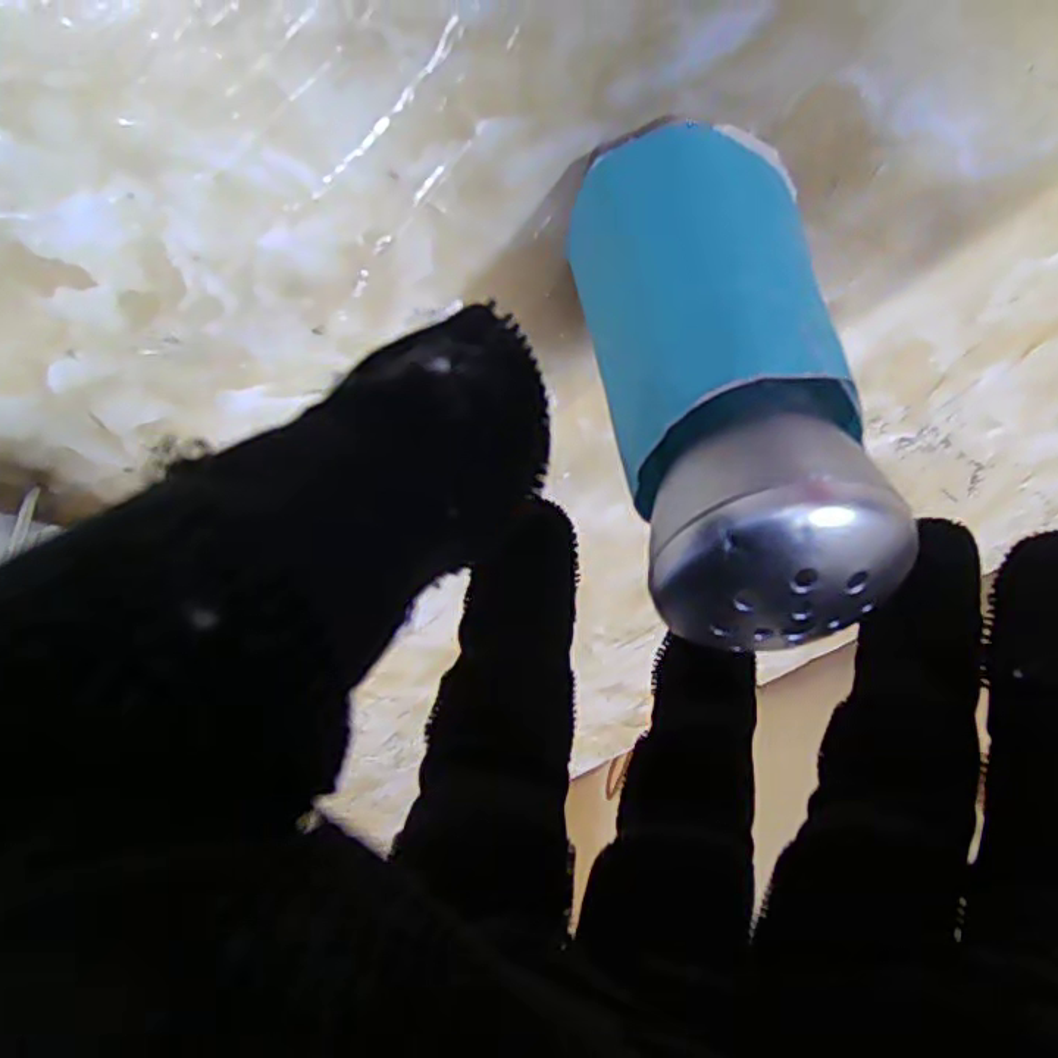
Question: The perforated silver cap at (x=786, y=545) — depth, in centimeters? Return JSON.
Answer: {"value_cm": 10.5}

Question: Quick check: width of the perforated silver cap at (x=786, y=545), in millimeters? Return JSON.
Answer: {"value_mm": 34}

